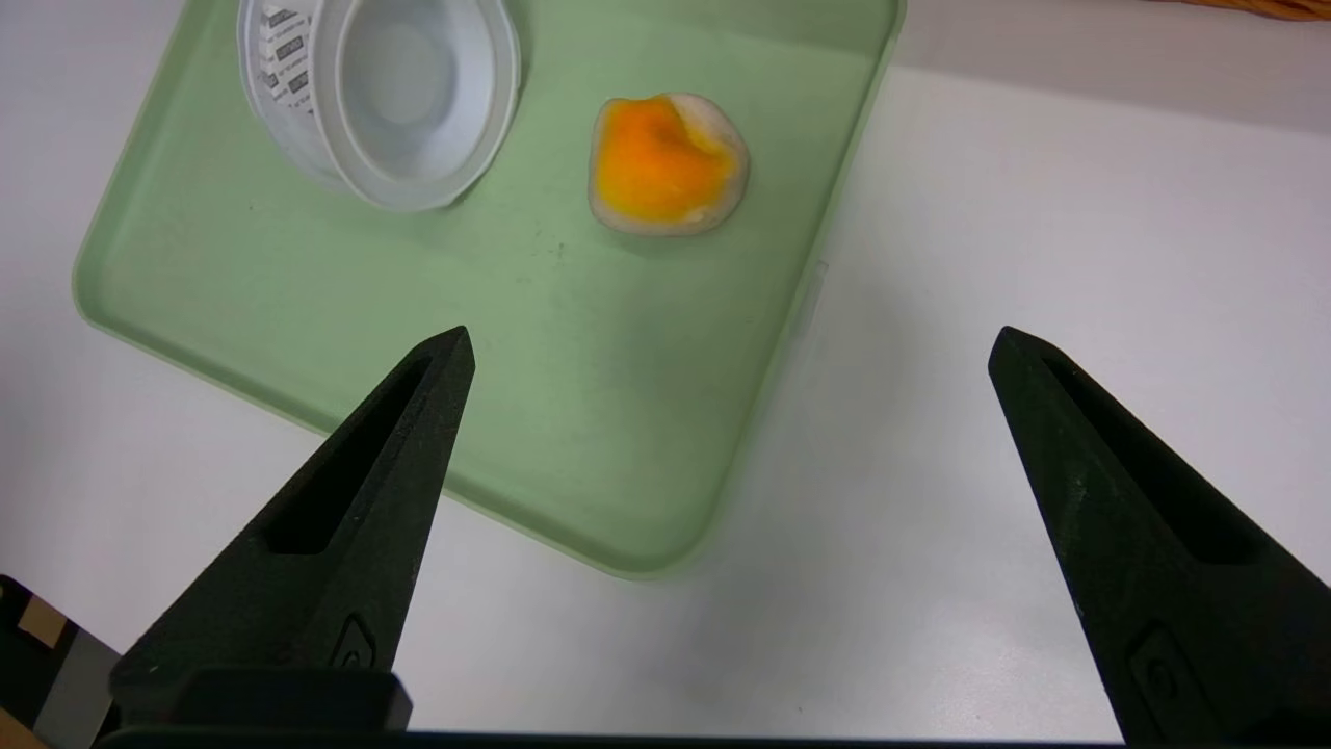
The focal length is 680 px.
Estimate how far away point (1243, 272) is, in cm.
22.3
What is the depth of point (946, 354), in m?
0.245
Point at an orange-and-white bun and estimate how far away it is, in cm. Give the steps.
Pixel: (668, 144)
Endpoints: (591, 164), (748, 164)
Apparent size = 748 - 591 = 157 px
Real size ≈ 6.0 cm
Distance = focal length × real size / apparent size = 680 × 6.0 / 157 = 26.0 cm
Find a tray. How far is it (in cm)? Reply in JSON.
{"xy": [275, 284], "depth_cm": 33.7}
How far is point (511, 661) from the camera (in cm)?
27.0
